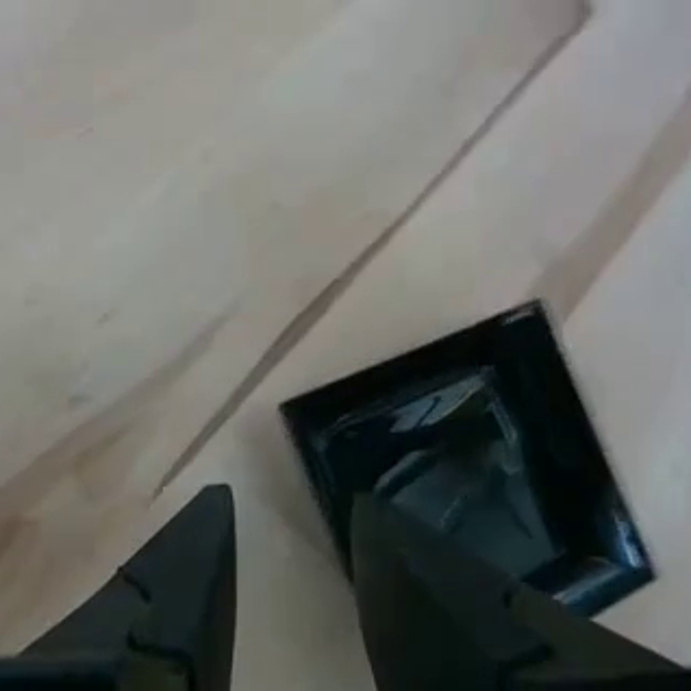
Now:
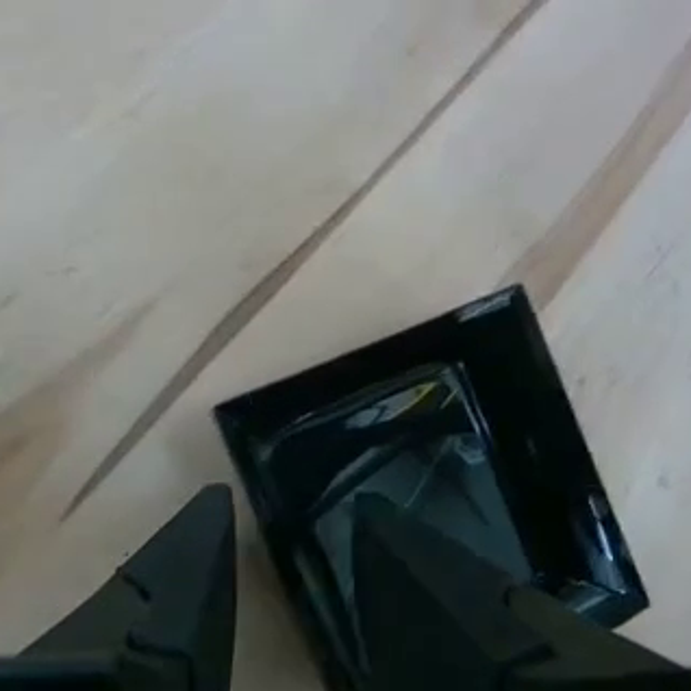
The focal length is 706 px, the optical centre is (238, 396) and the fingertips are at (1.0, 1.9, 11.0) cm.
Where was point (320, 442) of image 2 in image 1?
[372, 434]
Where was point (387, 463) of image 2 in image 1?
[434, 456]
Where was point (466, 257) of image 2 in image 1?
[496, 274]
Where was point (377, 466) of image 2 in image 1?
[425, 457]
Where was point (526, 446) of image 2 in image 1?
[547, 444]
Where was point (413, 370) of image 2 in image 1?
[448, 374]
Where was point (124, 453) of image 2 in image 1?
[204, 442]
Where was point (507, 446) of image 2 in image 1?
[531, 442]
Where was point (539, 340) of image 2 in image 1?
[556, 351]
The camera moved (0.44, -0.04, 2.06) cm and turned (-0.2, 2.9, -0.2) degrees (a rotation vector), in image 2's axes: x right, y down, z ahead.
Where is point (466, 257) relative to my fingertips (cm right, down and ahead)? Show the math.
In image 1: (496, 274)
Lens distortion: small
With the camera's turn undone = (496, 274) rotated by (0.2, -2.9, 0.2) degrees = (457, 274)
Disparity in y = 274 - 257 = 17 px
Pixels from centre = 274 - 396 = -122 px
Depth = (focal length * move down - pixels from centre * move ahead) / disparity = (706 * (-0.04) - (-122) * 2.06) / 17 = (-28.24 - (-251.32)) / 17 = 223.08 / 17 = 13.1 cm
Right of the camera = (x - centre x) * depth / focal length = (466 - 238) * 13.1 / 706 = 4.2 cm
Down from the camera = (y - centre y) * depth / focal length = (257 - 396) * 13.1 / 706 = -2.6 cm
Offset = (right, down, depth) - fingertips = (4.2, -2.6, 13.1) - (1.0, 1.9, 11.0) = (3.2, -4.5, 2.1) cm
Would closing now pinch that exact spot? no
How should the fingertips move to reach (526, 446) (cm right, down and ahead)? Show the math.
In image 1: (547, 444)
Lens distortion: small
With the camera's turn undone = (547, 444) rotated by (0.2, -2.9, 0.2) degrees = (505, 442)
Disparity in x = 505 - 526 = -21 px
Pixels from centre = 505 - 238 = 267 px
Depth = (focal length * move right - pixels from centre * move ahead) / disparity = (706 * 0.44 - 267 * 2.06) / (-21) = (310.64 - 550.02) / (-21) = -239.38 / (-21) = 11.4 cm
Right of the camera = (x - centre x) * depth / focal length = (526 - 238) * 11.4 / 706 = 4.7 cm
Down from the camera = (y - centre y) * depth / focal length = (446 - 396) * 11.4 / 706 = 0.8 cm
Offset = (right, down, depth) - fingertips = (4.7, 0.8, 11.4) - (1.0, 1.9, 11.0) = (3.7, -1.1, 0.4) cm
Would closing now pinch that exact spot? maybe
